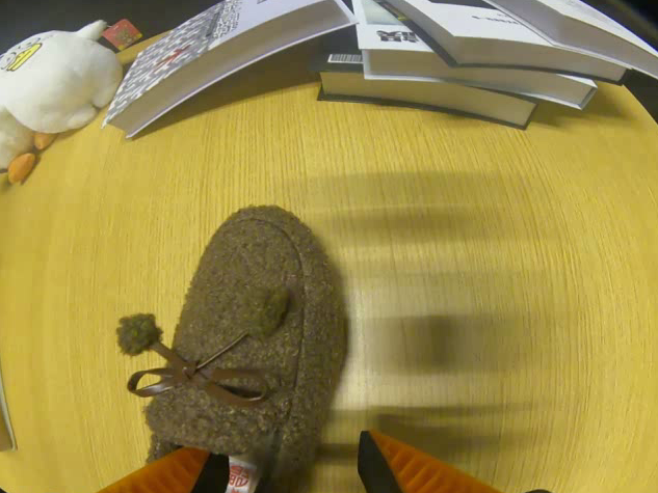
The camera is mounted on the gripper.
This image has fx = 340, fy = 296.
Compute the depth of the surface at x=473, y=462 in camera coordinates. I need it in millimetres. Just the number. 154
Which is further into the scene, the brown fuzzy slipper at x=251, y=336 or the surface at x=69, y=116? surface at x=69, y=116
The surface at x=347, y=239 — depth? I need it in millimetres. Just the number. 215
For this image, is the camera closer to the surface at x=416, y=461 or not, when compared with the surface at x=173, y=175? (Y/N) Y.
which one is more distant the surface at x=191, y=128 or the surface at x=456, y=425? surface at x=191, y=128
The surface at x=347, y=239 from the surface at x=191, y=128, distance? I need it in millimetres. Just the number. 186
